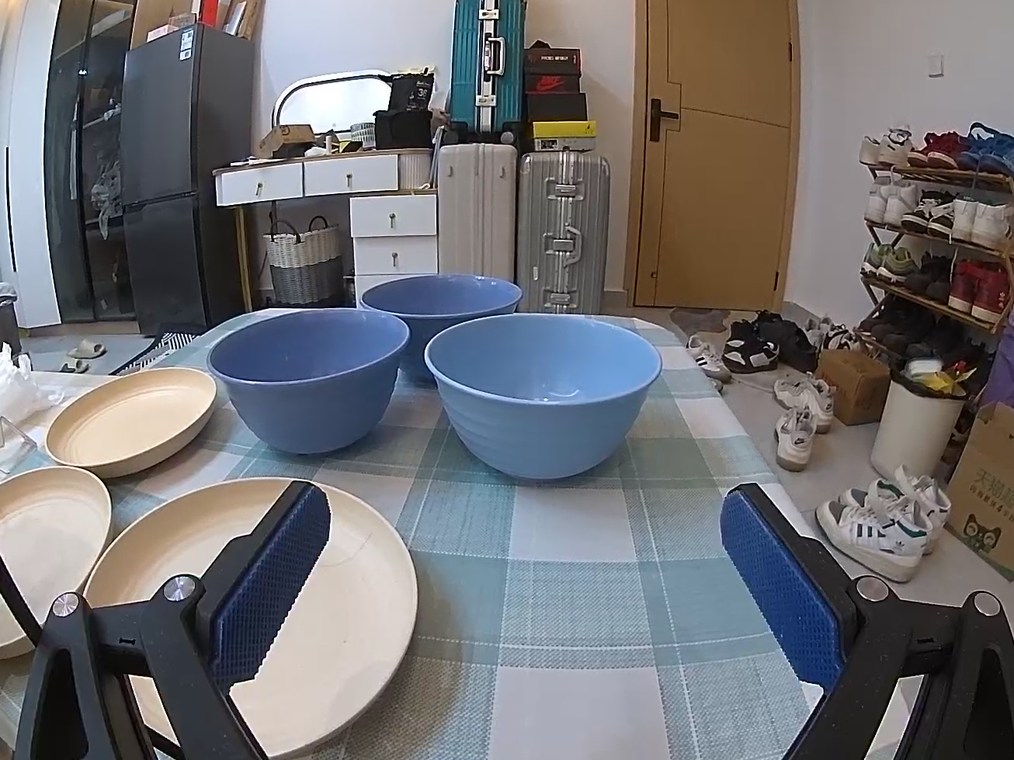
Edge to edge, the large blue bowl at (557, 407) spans 13.3 cm.
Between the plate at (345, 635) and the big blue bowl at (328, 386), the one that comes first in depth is the plate.
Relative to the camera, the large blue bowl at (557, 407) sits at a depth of 27.6 cm.
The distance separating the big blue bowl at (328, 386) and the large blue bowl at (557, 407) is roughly 15.6 cm.
